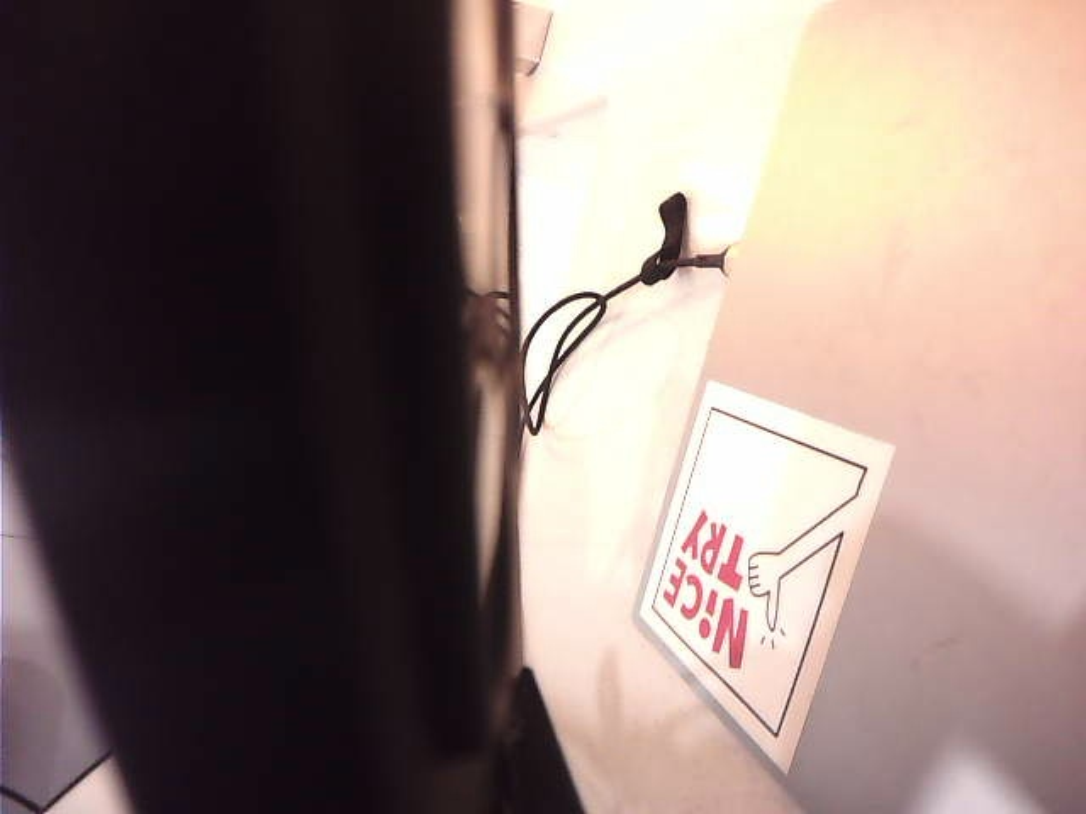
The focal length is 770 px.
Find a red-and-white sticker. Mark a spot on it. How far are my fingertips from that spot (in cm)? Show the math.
Where the fingertips would meet: at (480, 704), depth ≈ 9.6 cm
Red-and-white sticker: at (774, 496), depth ≈ 23.0 cm
Ahead = object depth − fingertip depth = 23.0 − 9.6 = 13.4 cm
Right of the fingertips ≈ 7.5 cm
Down from the fingertips ≈ -1.0 cm
Straight-line distance = √(ahead² + right² + down²) = √(13.4² + 7.5² + (-1.0)²) = 15.4 cm
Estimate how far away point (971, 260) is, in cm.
18.2
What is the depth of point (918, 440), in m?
0.186
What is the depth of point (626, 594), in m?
0.336
